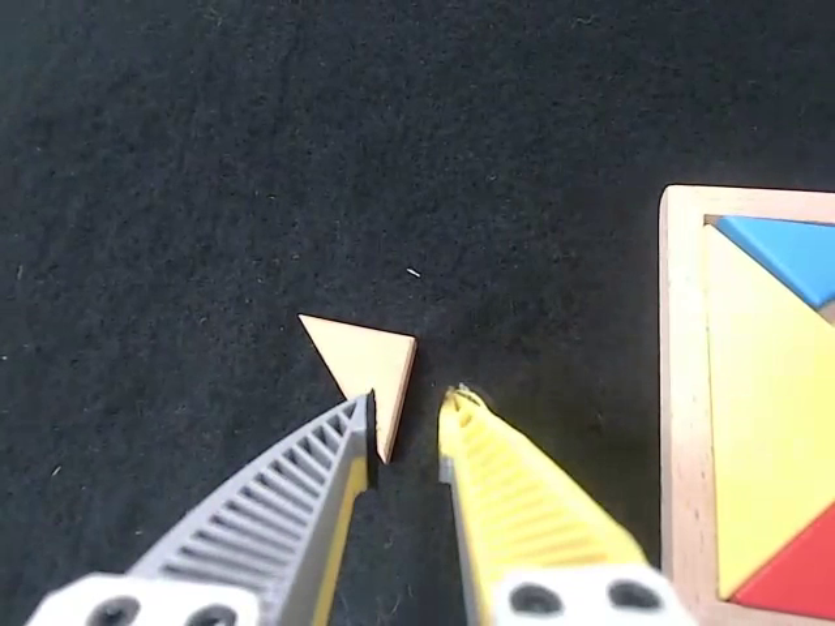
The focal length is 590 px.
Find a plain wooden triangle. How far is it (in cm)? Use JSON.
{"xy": [363, 359], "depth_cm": 16.4}
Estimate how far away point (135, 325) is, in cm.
18.6
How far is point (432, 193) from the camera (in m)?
0.19
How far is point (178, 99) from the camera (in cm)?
21.8
